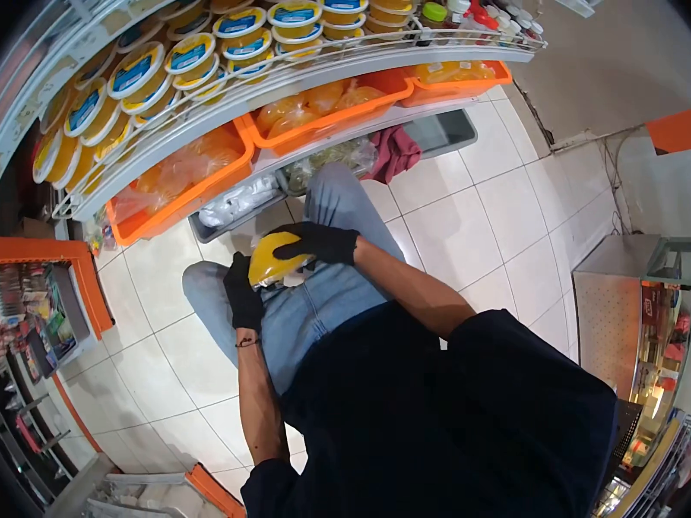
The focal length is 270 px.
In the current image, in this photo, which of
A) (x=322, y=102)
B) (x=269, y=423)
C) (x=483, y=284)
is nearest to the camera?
(x=269, y=423)

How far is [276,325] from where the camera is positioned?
45.7 centimetres

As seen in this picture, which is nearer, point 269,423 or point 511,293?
point 269,423

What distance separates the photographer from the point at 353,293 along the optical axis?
0.46m

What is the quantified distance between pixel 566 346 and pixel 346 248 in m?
1.64

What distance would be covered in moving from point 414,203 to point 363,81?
68.8 cm

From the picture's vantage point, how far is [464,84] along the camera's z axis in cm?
44.7

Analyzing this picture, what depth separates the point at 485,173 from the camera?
1091 mm

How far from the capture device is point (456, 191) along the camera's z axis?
1076 millimetres

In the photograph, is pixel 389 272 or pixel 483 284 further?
pixel 483 284

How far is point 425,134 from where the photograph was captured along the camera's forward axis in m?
0.91

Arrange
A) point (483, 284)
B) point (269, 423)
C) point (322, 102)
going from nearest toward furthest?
point (269, 423) < point (322, 102) < point (483, 284)

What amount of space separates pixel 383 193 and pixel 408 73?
2.089 ft

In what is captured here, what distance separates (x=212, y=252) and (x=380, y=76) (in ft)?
2.79

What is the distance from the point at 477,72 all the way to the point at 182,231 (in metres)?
1.13

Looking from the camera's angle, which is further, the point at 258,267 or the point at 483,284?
the point at 483,284

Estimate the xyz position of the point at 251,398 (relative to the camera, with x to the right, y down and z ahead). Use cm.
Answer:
(-16.0, 23.3, 38.0)

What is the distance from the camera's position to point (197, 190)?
0.38 meters

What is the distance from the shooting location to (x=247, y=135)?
1.241 feet

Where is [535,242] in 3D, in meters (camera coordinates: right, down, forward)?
(0.999, -0.090, 1.137)

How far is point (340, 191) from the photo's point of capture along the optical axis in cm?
51.6

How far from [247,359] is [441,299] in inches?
13.02

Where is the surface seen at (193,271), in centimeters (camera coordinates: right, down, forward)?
(-33.7, 2.7, 51.9)
